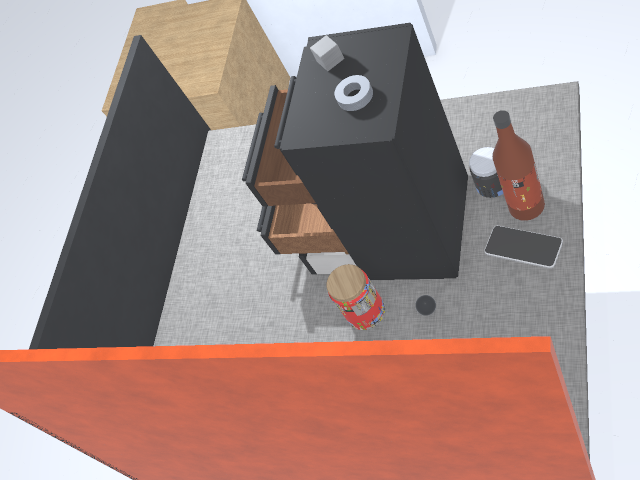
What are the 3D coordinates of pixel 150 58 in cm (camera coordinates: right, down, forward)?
(-40.9, -43.8, 199.9)

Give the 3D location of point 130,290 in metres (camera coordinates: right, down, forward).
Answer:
(-0.425, 0.113, 1.857)

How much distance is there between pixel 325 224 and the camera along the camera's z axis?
5.895ft

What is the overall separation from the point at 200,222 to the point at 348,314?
56.3 cm

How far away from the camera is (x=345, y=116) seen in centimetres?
142.5

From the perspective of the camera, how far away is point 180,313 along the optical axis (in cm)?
194.8

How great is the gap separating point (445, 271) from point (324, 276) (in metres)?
0.29

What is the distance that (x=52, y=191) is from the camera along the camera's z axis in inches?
149.79

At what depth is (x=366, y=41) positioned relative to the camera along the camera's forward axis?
1504 mm

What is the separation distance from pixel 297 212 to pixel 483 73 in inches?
65.94

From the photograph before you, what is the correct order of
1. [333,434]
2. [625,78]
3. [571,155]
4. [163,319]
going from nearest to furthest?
[333,434]
[571,155]
[163,319]
[625,78]

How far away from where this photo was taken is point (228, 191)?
2097mm

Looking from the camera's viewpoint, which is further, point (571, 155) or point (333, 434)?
point (571, 155)

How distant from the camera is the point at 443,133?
166.5cm

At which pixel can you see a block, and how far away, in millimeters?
[327, 53], 1471 millimeters

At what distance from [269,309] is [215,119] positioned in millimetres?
1433

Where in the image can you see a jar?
[485,173]

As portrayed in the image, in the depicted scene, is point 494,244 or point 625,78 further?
point 625,78

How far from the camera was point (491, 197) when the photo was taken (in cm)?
179.8
